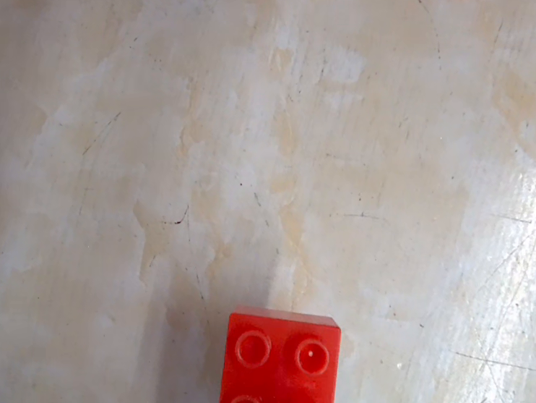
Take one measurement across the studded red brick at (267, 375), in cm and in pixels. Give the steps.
True size ≈ 3.1 cm
Edges: (223, 371), (335, 383)
Apparent size = sqrt((335 - 223)^2 + (383 - 371)^2) = 113 px
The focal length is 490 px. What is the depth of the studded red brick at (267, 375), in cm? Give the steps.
Depth = focal length * true size / apparent size = 490 * 3.1 / 113 = 13.4 cm
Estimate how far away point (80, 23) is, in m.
0.197
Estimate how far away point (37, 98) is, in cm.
19.7
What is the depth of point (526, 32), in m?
0.193
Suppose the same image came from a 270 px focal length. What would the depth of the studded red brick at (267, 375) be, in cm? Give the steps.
Depth = focal length * true size / apparent size = 270 * 3.1 / 113 = 7.4 cm
